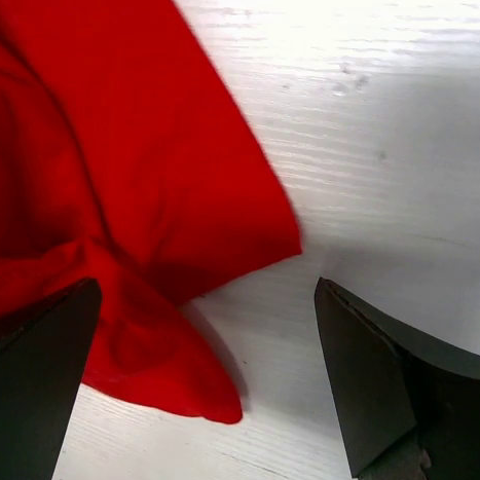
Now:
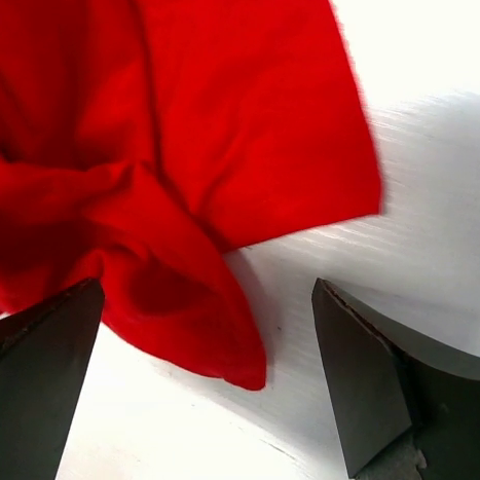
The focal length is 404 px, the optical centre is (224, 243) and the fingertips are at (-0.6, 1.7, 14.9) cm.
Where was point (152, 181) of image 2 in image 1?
[103, 253]
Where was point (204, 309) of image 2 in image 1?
[171, 360]
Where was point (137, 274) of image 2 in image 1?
[108, 338]
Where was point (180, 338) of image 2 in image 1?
[156, 389]
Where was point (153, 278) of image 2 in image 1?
[123, 339]
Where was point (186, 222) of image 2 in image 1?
[141, 284]
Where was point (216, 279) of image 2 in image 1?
[176, 330]
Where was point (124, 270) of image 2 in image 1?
[97, 336]
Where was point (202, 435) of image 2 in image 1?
[200, 470]
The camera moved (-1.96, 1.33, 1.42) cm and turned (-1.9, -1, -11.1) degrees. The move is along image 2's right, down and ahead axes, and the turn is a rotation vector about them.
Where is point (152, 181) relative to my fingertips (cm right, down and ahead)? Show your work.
In image 1: (103, 253)
Lens distortion: small
With the camera's turn undone = (103, 253) rotated by (1.9, 1, 11.1) degrees = (112, 217)
Parallax in x = 112 − 152 = -40 px
Pixels from centre = 112 − 224 = -112 px
Depth = (focal length × move right − pixels from centre × move ahead) / parallax = (404 × (-1.96) − (-112) × 1.42) / (-40) = (-791.84 − (-159.04)) / (-40) = -632.8 / (-40) = 15.8 cm
Right of the camera = (x − centre x) × depth / focal length = (152 − 224) × 15.8 / 404 = -2.8 cm
Down from the camera = (y − centre y) × depth / focal length = (181 − 243) × 15.8 / 404 = -2.4 cm
From the fingertips = (right, down, depth) − fingertips = (-2.8, -2.4, 15.8) − (-0.6, 1.7, 14.9) = (-2.2, -4.1, 0.9) cm
Would closing now pinch that exact spot? no
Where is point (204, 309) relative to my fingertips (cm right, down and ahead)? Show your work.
In image 1: (171, 360)
Lens distortion: small
With the camera's turn undone = (171, 360) rotated by (1.9, 1, 11.1) degrees = (159, 334)
Parallax in x = 159 − 204 = -45 px
Pixels from centre = 159 − 224 = -65 px
Depth = (focal length × move right − pixels from centre × move ahead) / parallax = (404 × (-1.96) − (-65) × 1.42) / (-45) = (-791.84 − (-92.3)) / (-45) = -699.54 / (-45) = 15.5 cm
Right of the camera = (x − centre x) × depth / focal length = (204 − 224) × 15.5 / 404 = -0.8 cm
Down from the camera = (y − centre y) × depth / focal length = (309 − 243) × 15.5 / 404 = 2.5 cm
From the fingertips = (right, down, depth) − fingertips = (-0.8, 2.5, 15.5) − (-0.6, 1.7, 14.9) = (-0.2, 0.8, 0.6) cm
Would closing now pinch that exact spot? maybe
